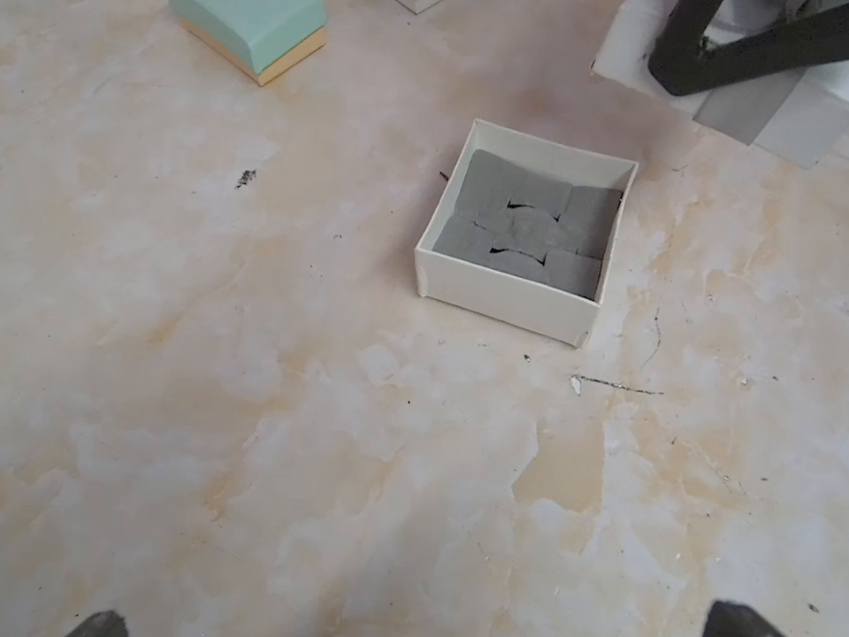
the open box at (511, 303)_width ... 7.6 cm
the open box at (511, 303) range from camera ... 23.9 cm
